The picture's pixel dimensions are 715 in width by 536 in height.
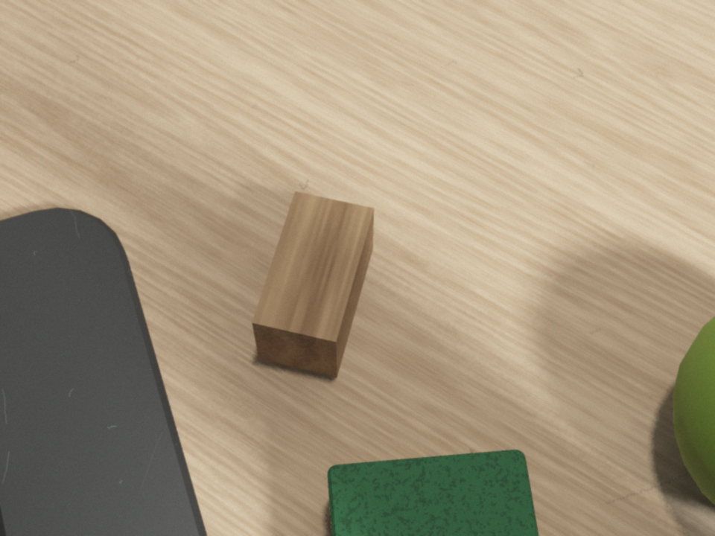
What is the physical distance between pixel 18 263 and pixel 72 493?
82mm

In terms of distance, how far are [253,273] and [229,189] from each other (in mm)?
35

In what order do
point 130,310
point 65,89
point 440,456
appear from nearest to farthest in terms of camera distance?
point 440,456 → point 130,310 → point 65,89

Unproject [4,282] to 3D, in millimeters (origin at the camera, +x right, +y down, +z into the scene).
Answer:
(-114, 5, 361)

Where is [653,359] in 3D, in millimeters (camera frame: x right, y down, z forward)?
(95, 30, 360)

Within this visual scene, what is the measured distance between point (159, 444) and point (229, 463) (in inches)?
0.89

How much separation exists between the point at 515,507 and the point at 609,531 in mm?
42

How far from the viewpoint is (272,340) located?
34.4cm

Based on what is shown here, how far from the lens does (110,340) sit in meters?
0.35

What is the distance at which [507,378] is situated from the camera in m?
0.36

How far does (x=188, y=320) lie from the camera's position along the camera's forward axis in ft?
1.20

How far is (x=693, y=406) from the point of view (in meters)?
0.30

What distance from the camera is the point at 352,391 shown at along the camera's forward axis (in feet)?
1.16

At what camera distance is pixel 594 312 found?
368 millimetres

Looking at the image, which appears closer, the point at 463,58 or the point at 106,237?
the point at 106,237

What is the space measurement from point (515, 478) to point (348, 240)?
9.1cm

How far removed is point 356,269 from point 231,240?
0.186 ft

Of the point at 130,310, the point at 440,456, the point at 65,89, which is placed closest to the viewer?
the point at 440,456

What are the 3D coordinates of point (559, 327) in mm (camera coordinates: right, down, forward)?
(66, 19, 365)

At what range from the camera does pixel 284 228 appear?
352 mm

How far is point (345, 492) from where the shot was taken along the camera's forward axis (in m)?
0.31

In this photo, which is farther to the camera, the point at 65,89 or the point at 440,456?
the point at 65,89
